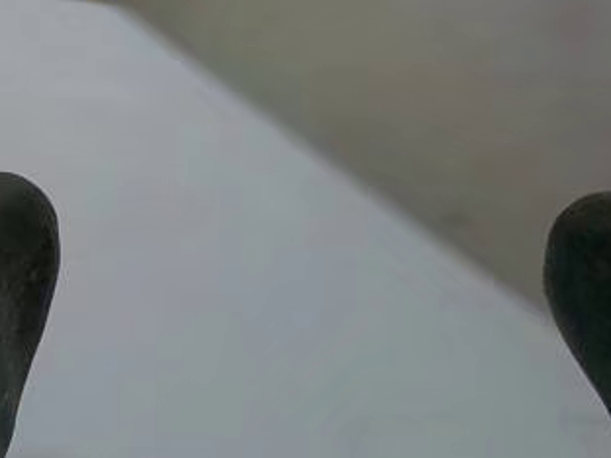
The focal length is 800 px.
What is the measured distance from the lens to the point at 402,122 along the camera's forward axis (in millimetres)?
851

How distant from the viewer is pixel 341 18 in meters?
0.879

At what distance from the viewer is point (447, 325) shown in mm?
416

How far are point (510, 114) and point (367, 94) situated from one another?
0.153m

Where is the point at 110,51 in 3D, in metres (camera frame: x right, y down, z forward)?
(-0.184, -0.167, 0.731)

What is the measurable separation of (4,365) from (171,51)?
2.326 feet

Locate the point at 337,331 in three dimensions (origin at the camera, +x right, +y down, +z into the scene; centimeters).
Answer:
(1.4, 4.7, 37.4)

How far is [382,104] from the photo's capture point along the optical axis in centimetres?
86.0

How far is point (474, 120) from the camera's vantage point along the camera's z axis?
82.0 cm

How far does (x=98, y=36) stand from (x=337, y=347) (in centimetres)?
49.2

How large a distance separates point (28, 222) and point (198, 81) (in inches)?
25.82

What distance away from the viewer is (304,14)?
35.83 inches

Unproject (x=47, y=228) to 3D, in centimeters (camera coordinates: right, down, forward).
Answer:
(-3.2, 0.0, 9.6)

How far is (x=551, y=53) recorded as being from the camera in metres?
0.793

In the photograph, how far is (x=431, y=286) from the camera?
0.459 metres

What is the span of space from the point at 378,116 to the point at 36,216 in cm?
78.8

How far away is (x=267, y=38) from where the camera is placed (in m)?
0.952
